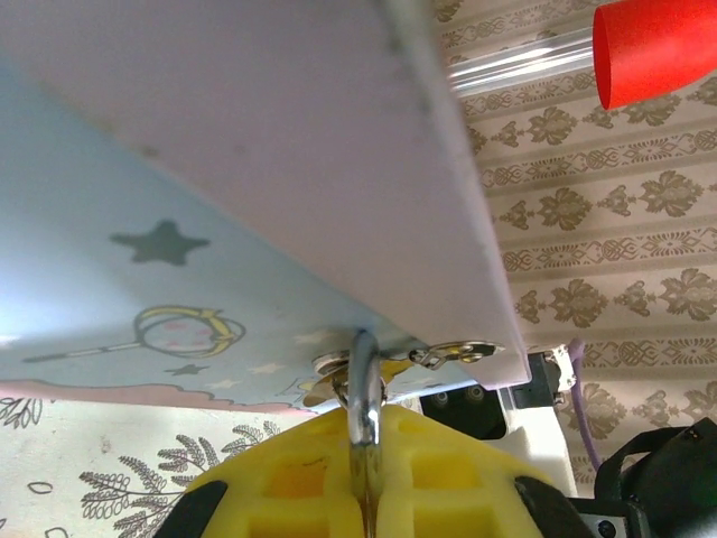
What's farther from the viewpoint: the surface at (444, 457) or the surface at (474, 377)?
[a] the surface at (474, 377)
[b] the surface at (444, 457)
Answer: [a] the surface at (474, 377)
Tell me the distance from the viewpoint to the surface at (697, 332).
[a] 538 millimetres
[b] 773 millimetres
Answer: [a] 538 millimetres
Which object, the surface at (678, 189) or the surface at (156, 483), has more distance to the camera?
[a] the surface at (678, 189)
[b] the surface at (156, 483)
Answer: [a] the surface at (678, 189)
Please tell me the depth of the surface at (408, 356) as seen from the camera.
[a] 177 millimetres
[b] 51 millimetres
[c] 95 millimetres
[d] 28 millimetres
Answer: [c] 95 millimetres
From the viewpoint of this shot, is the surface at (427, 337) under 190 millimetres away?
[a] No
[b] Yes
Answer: [b] Yes
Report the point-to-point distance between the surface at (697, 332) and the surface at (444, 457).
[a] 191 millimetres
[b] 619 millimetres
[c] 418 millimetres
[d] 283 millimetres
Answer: [b] 619 millimetres
